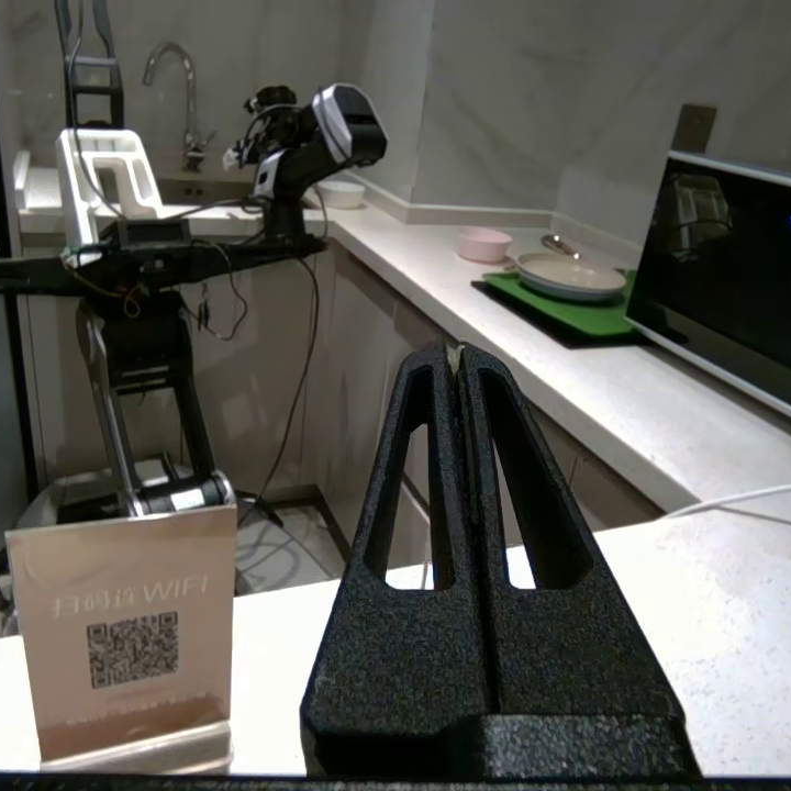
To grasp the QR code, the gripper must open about 43 mm.
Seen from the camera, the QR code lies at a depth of 363 mm.
